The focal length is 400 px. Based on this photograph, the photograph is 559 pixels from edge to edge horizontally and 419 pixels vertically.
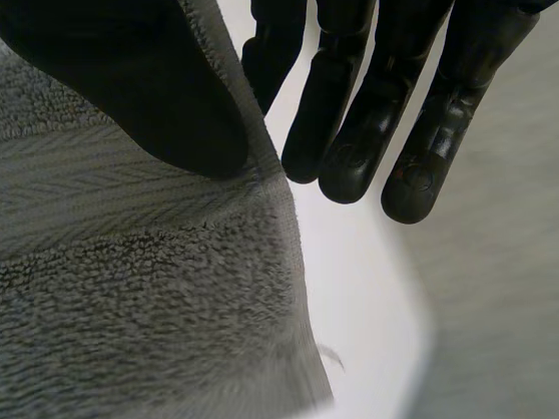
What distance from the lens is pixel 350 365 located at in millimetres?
422

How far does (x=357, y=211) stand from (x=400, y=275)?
0.129 meters

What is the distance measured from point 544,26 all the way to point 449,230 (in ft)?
0.976

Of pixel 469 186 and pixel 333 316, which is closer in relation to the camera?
pixel 333 316

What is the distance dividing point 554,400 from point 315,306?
0.453 meters

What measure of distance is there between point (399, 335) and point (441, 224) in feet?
0.645

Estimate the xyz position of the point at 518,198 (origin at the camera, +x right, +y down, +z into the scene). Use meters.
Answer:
(0.338, -0.015, 0.548)

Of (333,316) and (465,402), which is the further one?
(465,402)

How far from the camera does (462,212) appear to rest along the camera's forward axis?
0.594m

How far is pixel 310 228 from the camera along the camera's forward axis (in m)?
0.425

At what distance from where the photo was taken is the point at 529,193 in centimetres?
53.9

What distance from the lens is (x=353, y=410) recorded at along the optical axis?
1.357 ft

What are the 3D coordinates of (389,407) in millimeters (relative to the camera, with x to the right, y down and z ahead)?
(135, 243, 477)

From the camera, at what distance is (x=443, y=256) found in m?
0.629

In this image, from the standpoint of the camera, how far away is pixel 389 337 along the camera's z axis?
501 mm

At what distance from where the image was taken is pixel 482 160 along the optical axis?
560 mm

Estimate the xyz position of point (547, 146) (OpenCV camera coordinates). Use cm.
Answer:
(35.5, -8.3, 51.2)

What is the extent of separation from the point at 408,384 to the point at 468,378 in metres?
0.201

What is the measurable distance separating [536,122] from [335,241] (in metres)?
0.319

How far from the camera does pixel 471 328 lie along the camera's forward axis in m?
0.633
